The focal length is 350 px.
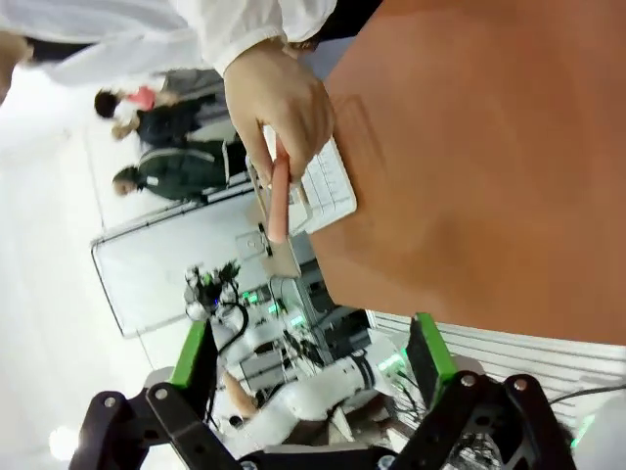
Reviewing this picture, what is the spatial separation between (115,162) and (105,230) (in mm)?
1083

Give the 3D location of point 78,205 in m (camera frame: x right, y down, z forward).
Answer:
(-3.612, -0.558, 4.591)

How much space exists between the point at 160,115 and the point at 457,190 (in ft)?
10.226

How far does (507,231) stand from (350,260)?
57.1cm

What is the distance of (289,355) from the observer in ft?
9.541

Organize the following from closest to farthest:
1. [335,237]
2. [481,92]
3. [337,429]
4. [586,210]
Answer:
[586,210]
[481,92]
[335,237]
[337,429]

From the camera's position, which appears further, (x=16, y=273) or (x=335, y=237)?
(x=16, y=273)

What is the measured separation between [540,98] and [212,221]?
3.490 metres

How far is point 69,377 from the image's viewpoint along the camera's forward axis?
419.1cm

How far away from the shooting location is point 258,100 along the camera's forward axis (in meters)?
0.332

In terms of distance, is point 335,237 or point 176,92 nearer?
point 335,237

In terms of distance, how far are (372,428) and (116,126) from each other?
3.252m

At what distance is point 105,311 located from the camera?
4.591 meters

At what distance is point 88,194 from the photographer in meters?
4.671

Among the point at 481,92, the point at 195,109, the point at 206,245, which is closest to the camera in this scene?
the point at 481,92

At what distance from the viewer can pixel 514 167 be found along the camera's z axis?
418 mm

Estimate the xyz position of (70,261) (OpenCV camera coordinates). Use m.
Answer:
(-3.662, 0.308, 4.461)

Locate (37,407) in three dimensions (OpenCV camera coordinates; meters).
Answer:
(-4.325, 2.603, 3.855)

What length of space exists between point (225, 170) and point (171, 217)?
1.106m

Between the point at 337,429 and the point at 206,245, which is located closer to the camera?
the point at 337,429

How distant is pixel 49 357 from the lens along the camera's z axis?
161.24 inches

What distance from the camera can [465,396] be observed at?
0.089 metres

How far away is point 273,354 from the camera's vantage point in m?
3.260
